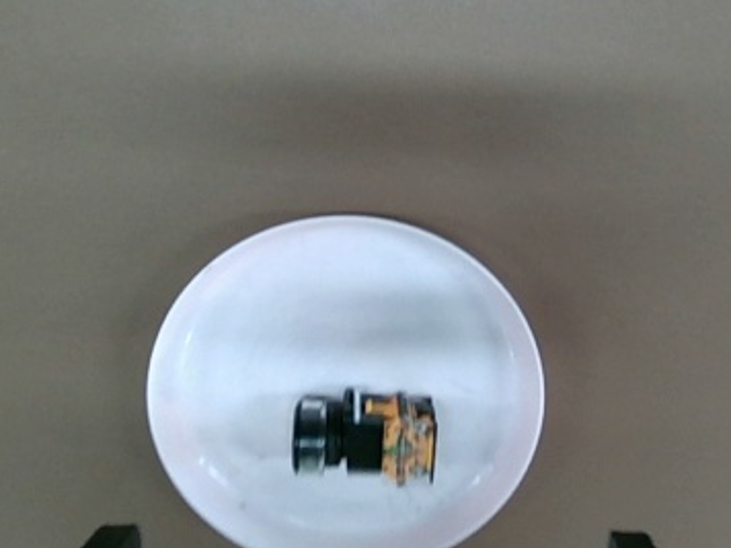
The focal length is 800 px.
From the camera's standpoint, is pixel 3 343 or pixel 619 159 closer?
pixel 619 159

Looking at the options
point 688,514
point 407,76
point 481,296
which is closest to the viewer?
point 407,76

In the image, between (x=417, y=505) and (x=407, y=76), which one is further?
(x=417, y=505)

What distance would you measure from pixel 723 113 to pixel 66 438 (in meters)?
0.348

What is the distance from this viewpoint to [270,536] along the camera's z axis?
1.329 ft

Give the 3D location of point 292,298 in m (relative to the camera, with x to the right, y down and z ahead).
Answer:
(-0.033, 0.011, 0.376)

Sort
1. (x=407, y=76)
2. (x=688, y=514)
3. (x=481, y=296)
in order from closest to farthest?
(x=407, y=76) → (x=481, y=296) → (x=688, y=514)

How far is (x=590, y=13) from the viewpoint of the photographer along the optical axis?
333 millimetres

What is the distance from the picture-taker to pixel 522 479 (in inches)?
15.87

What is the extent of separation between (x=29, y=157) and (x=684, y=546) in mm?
377

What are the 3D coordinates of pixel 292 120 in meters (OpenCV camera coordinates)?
(-0.031, -0.068, 0.352)

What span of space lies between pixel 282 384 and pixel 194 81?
0.147 m

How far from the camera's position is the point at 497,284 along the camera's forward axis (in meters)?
0.350

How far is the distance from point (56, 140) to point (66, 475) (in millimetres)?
168

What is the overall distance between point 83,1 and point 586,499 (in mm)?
334

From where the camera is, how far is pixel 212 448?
0.400 meters

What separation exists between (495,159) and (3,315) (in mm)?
240

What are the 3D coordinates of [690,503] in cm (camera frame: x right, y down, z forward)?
(17.0, 12.0, 40.3)

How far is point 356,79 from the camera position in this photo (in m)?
0.346

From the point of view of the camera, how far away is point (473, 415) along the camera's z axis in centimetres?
39.3

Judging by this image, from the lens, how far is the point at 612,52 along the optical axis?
1.105 ft

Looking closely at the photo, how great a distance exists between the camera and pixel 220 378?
39.0 centimetres

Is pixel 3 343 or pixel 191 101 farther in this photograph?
pixel 3 343
